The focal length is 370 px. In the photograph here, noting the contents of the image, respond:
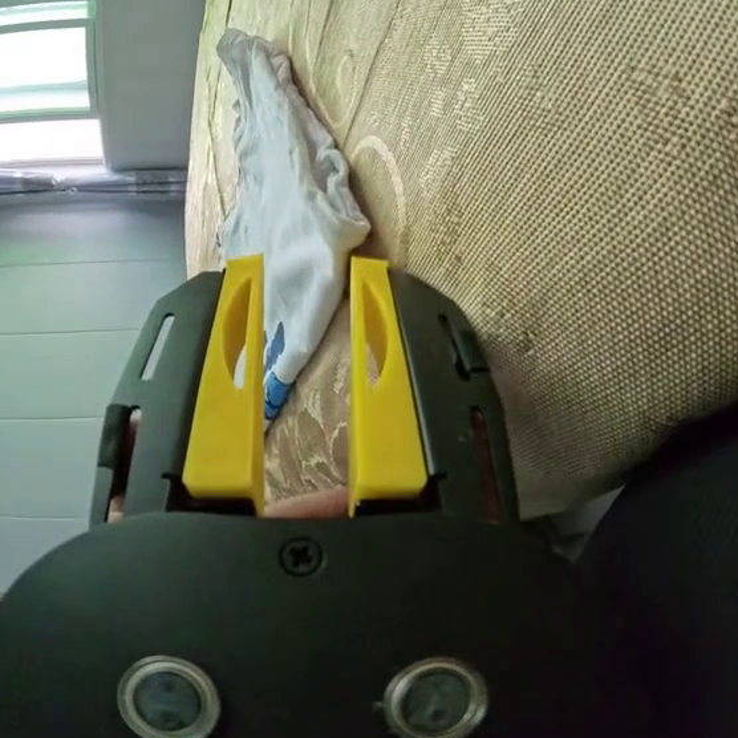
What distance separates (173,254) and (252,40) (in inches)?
127.38

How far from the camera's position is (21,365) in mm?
2099

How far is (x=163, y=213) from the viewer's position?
122.64 inches

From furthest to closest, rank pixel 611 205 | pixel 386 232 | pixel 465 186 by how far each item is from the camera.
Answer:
pixel 386 232 > pixel 465 186 > pixel 611 205

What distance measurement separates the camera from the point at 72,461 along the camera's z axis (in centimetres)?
210.7

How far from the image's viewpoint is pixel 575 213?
0.404 ft

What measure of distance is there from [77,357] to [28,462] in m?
0.911

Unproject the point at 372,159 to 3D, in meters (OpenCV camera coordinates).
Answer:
(0.006, -0.148, 0.238)

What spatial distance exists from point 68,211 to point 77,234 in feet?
1.101

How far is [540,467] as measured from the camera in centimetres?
18.6

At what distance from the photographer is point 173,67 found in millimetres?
1948

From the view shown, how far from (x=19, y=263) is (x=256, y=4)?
346.4 cm

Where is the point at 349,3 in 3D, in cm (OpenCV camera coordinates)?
(-0.4, -30.5, 21.4)

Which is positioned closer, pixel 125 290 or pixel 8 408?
pixel 8 408

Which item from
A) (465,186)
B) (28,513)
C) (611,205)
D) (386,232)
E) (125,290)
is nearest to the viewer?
(611,205)

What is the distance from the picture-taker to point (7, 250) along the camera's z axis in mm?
2237

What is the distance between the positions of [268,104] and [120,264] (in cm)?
327.3

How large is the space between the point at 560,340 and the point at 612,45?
0.380 feet

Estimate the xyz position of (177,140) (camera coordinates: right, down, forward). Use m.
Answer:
(-1.724, -2.022, 2.617)

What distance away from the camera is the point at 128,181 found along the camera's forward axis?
272.9cm

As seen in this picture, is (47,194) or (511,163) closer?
(511,163)

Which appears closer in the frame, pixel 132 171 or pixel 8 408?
pixel 8 408

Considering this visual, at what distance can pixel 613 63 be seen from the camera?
86 mm
